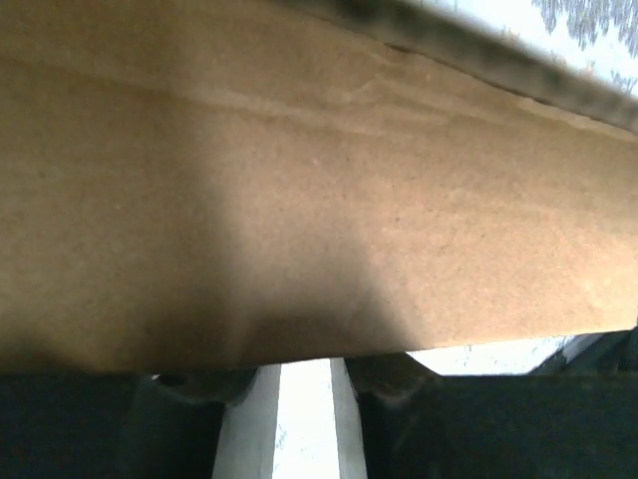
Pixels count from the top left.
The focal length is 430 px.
Determine whether the surface at (x=35, y=327) is positioned farther from the camera than the surface at (x=323, y=439). (Y/N) N
Say whether the surface at (x=256, y=270) is located less than 4 centimetres from the camera that shot this. (Y/N) N
how far away is the surface at (x=80, y=270) from the camera in this shot
No need to be exact. Say it as you would aloud. Seven centimetres
Is the surface at (x=285, y=456) more in the foreground than the surface at (x=254, y=349)? (Y/N) N
Quick check: how far is the surface at (x=35, y=327) from the surface at (x=254, y=349)? No need to be exact. Say it as you would aloud. Four centimetres
How far does the camera sit from the surface at (x=321, y=420)? No need to be exact. Say it as you would aloud. Seventeen centimetres
